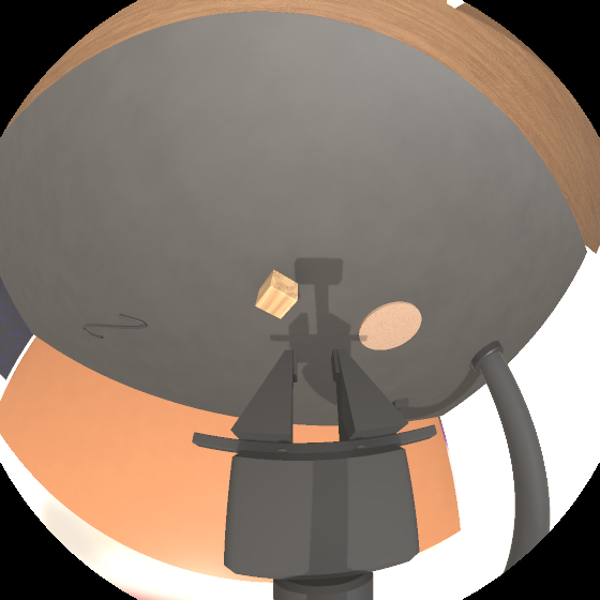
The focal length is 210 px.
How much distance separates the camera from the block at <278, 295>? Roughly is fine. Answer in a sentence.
From the lens, the block at <278, 295> is about 0.20 meters away.
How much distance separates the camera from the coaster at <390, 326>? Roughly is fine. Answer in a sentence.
From the lens, the coaster at <390, 326> is about 0.27 meters away.
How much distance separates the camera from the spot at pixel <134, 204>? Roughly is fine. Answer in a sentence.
From the lens, the spot at pixel <134, 204> is about 0.16 meters away.
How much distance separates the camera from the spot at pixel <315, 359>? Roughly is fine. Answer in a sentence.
From the lens, the spot at pixel <315, 359> is about 0.32 meters away.
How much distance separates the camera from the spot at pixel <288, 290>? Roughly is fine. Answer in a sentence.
From the lens, the spot at pixel <288, 290> is about 0.21 meters away.
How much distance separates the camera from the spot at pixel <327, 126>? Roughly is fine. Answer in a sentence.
From the lens, the spot at pixel <327, 126> is about 0.13 meters away.
